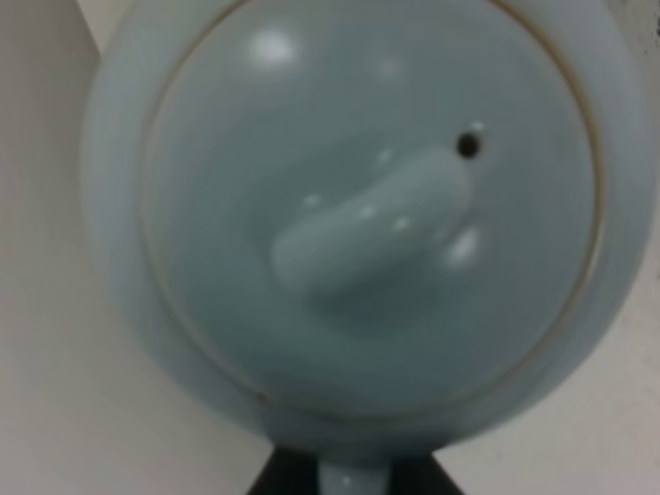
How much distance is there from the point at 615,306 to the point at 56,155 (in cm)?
22.4

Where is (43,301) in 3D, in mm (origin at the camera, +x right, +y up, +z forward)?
(-122, -23, 309)

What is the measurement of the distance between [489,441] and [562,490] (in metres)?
0.030

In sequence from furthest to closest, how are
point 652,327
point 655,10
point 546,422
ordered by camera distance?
point 546,422, point 652,327, point 655,10

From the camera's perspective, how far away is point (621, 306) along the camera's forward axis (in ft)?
0.645

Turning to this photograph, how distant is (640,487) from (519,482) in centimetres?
4.7

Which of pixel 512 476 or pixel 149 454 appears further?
pixel 149 454

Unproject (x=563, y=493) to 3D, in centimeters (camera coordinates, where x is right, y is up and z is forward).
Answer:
(8.4, -8.9, 25.9)

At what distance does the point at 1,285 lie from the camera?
0.300 m

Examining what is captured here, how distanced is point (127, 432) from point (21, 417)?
1.90 inches

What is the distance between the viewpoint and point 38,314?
1.013 ft

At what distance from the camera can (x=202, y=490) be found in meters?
0.369

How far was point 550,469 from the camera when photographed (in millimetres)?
256

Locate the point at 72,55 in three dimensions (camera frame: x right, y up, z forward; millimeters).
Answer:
(-101, 75, 286)

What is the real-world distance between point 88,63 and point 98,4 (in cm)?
3.3

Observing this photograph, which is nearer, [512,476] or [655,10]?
[655,10]

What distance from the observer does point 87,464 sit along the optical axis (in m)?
0.328

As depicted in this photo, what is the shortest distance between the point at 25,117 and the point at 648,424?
0.254 metres

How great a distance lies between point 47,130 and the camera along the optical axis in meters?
0.297

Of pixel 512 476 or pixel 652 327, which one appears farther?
pixel 512 476

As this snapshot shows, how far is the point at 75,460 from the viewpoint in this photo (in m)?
0.324

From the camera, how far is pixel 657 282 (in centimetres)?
19.2

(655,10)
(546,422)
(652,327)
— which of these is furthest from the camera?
(546,422)
